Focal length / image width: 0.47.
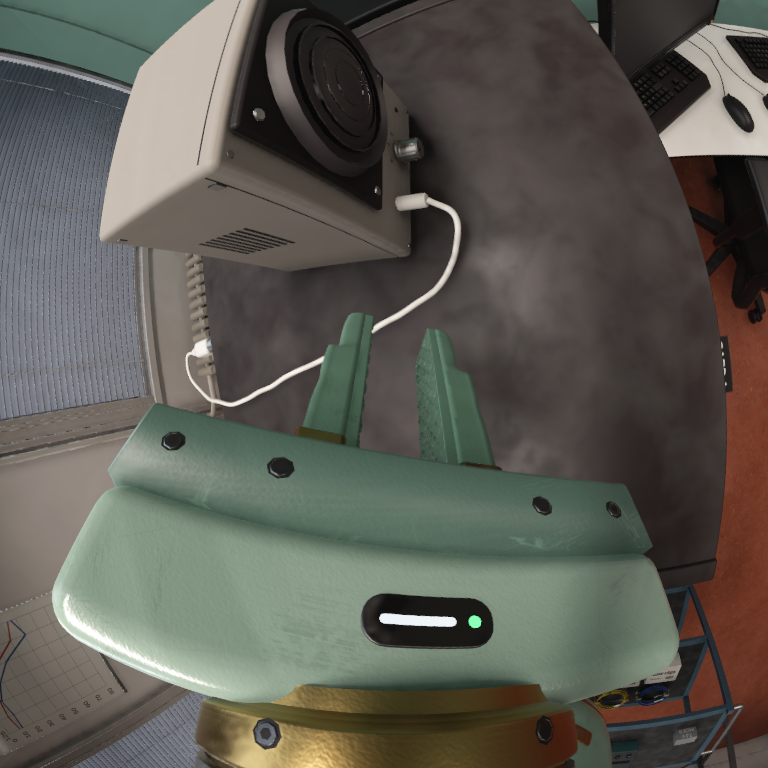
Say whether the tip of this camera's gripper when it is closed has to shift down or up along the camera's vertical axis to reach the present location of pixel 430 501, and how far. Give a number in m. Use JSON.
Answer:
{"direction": "down", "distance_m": 0.038}

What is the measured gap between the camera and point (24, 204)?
0.731 meters

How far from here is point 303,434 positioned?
79mm

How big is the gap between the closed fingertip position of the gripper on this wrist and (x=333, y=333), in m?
0.140

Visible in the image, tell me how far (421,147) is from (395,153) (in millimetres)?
19

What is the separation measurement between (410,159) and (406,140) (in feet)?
0.045

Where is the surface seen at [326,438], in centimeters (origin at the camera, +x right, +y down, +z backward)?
(-1.3, 1.2, -8.0)

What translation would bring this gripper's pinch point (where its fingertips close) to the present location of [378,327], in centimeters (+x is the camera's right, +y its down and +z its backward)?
(-0.9, -2.3, -10.9)

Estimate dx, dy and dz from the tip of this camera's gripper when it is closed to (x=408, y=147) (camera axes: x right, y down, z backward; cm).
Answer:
(1.1, -13.6, -4.9)

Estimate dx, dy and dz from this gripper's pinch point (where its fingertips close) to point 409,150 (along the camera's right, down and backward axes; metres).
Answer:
(0.012, -0.134, -0.050)

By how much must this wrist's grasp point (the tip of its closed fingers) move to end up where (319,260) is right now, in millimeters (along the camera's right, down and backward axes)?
(-52, -73, -100)

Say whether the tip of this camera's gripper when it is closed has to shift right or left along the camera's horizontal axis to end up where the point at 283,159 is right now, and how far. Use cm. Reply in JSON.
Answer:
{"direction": "left", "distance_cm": 4.5}

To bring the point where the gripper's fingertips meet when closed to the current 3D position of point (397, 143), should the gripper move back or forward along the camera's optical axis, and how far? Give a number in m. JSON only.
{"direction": "forward", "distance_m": 0.051}

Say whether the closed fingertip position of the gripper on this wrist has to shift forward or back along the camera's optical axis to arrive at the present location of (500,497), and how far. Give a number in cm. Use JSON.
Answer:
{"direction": "back", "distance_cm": 8.7}

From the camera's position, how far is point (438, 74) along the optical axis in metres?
0.214

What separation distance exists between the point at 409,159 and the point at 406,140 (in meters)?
0.014

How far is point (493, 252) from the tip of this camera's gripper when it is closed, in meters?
0.118

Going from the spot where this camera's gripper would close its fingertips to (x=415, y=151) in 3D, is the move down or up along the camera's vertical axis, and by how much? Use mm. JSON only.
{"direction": "up", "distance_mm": 133}

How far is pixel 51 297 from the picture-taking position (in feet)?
2.899

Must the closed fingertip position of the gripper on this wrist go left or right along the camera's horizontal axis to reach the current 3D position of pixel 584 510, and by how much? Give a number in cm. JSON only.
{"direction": "right", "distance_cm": 3.8}
